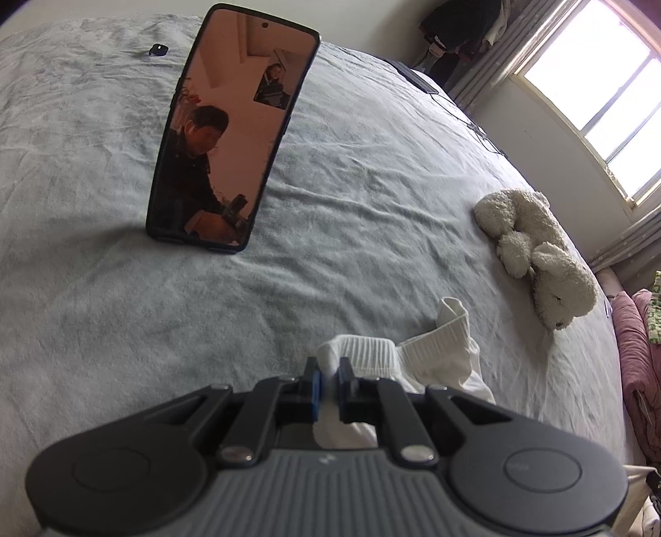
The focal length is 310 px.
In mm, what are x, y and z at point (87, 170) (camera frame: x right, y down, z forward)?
(-192, -97, 179)

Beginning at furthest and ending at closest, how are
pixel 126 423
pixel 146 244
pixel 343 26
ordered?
pixel 343 26, pixel 146 244, pixel 126 423

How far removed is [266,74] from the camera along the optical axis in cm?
15.2

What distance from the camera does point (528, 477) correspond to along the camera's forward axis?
0.146 feet

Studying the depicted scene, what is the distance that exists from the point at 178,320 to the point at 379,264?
6.84 inches

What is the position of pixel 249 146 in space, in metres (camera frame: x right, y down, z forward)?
(-0.049, -0.091, 0.176)

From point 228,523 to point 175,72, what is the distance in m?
0.470

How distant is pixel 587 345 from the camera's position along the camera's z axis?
524mm

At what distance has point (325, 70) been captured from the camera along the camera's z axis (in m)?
0.562

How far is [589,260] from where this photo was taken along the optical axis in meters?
1.693

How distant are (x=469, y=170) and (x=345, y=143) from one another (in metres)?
0.397

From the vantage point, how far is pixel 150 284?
16.6cm

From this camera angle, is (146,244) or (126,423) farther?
(146,244)

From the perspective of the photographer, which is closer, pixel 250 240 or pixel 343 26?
pixel 250 240

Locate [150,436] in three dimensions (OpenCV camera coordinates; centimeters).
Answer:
(-4.2, 3.5, 6.0)

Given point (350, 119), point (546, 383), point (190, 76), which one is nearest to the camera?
point (190, 76)

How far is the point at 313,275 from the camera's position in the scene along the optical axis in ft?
0.748

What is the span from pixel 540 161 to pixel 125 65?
8.127 ft

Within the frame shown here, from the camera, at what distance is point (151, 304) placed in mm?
161

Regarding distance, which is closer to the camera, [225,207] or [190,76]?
[190,76]

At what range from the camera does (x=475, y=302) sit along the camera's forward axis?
331 millimetres

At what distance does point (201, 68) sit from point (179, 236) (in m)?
0.112

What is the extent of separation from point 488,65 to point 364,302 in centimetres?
241.7
